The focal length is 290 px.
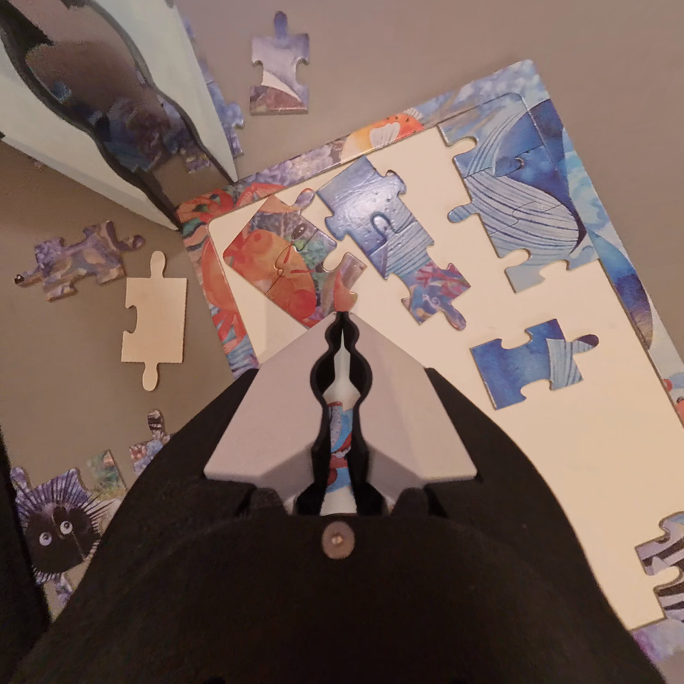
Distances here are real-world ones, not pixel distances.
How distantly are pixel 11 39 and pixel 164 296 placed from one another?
0.100 meters

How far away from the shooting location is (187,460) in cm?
6.6

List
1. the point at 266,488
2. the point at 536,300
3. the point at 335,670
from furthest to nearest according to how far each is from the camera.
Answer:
the point at 536,300, the point at 266,488, the point at 335,670

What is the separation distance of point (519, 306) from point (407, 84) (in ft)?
0.457

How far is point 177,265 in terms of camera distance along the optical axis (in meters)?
0.162

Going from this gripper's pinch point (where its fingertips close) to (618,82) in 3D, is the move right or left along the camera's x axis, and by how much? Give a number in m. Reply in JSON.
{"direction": "right", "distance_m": 0.149}

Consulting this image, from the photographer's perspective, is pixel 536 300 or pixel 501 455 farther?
pixel 536 300

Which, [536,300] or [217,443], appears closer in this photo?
[217,443]

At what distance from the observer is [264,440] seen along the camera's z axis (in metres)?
0.071

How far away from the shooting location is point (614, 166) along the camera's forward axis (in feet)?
0.501

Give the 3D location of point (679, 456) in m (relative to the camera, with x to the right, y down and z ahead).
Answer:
(0.166, 0.056, 0.141)

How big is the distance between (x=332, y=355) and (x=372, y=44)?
18.7 cm

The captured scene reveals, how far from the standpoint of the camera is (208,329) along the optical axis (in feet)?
0.520

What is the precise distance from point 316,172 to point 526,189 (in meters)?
0.114

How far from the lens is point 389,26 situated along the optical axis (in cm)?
16.4

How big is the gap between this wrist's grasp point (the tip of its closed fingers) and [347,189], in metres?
0.070

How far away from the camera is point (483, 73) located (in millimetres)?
160

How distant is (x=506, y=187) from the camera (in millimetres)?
155

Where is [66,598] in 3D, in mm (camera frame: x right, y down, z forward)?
(-145, 135, 151)

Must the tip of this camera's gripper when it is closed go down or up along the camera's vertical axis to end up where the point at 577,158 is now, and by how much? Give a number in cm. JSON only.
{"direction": "up", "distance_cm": 8.3}

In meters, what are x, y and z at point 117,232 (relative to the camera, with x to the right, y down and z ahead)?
(-0.130, -0.063, 0.165)

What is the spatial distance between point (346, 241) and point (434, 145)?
0.238 feet

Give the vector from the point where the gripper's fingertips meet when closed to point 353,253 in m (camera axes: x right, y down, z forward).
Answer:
(0.006, -0.034, 0.005)

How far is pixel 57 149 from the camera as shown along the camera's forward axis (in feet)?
0.365

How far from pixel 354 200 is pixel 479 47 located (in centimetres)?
11.2

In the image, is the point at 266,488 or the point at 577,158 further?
the point at 577,158

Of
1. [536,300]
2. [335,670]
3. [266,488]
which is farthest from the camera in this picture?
[536,300]
